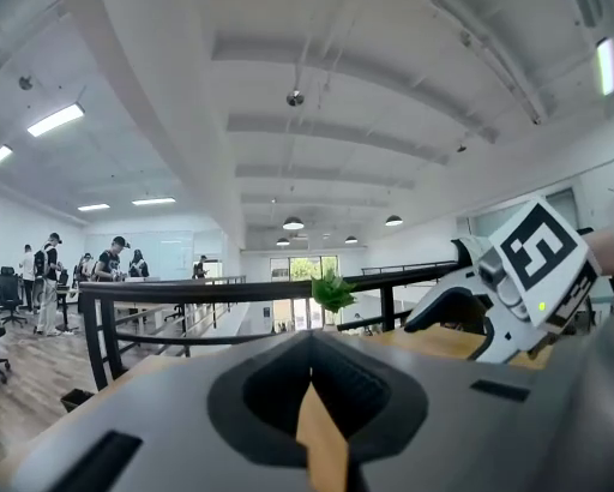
1. In this picture, how far from the camera is the spot at pixel [275, 112]? In metres, please.
2.63 meters.
2. In this picture, how far from the camera is the spot at pixel [437, 91]? In metres, please.
2.01 meters.
3. In this picture, how far from the camera is the spot at pixel [320, 215]? In metres, please.
6.10 meters.
4. In this picture, how far from the camera is the spot at pixel [162, 267]? In metres, please.
4.37 meters.
5. In this picture, how far from the camera is the spot at pixel [272, 241]? In metres, please.
5.95 meters.
6. In this picture, how far from the camera is the spot at pixel [471, 186]? In metres, please.
3.69 meters.
7. Range to the spot at pixel [348, 88]? In metres, please.
2.17 meters.
